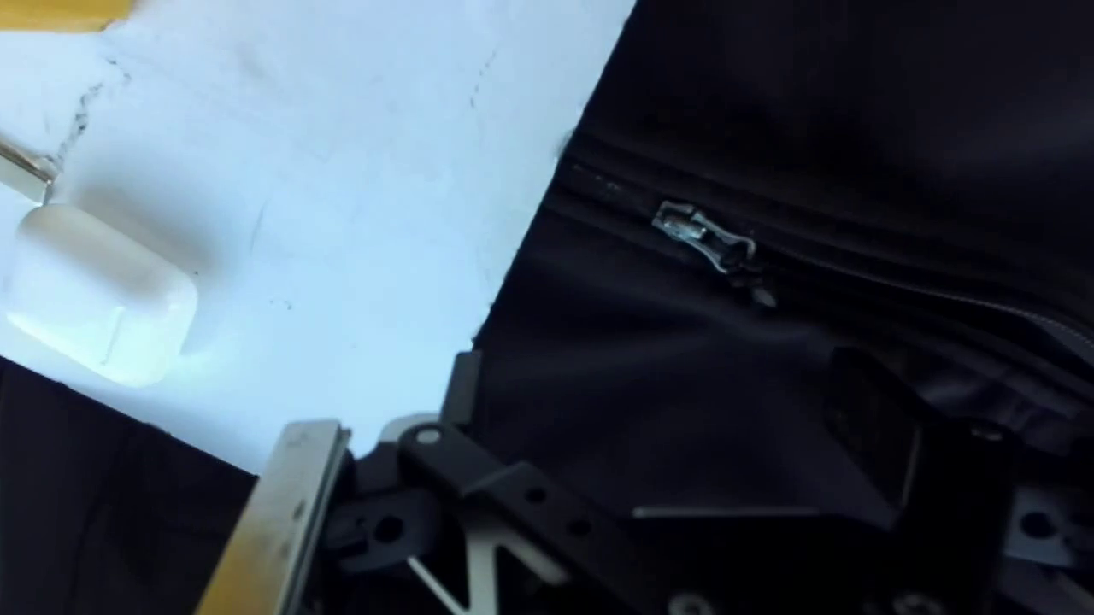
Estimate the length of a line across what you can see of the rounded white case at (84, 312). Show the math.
Actual size ≈ 3.9 cm
Edge pixels: (60, 353), (129, 237)
Apparent size = √((129 − 60)² + (353 − 237)²) = 135 px
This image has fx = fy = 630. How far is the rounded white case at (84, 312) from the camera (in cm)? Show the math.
Distance = focal length × actual size ÷ apparent size = 630 × 3.9 ÷ 135 = 18.2 cm
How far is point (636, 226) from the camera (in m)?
0.177
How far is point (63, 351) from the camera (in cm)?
18.4
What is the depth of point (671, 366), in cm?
19.3
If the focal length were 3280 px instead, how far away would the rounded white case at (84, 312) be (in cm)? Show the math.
Distance = focal length × actual size ÷ apparent size = 3280 × 3.9 ÷ 135 = 94.8 cm
